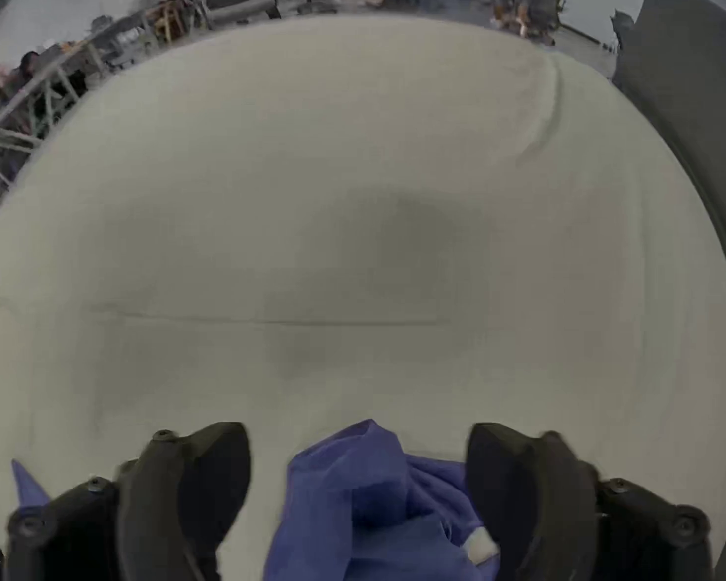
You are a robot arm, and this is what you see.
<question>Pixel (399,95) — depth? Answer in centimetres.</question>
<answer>31.0 centimetres, roughly.</answer>
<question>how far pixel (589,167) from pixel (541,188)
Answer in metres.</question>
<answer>About 0.123 metres apart.</answer>
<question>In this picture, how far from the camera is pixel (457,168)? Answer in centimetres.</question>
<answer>24.9 centimetres.</answer>
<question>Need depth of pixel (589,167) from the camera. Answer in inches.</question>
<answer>Around 10.4 inches.</answer>
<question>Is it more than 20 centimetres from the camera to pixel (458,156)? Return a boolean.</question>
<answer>True</answer>
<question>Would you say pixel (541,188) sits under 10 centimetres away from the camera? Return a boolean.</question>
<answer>False</answer>
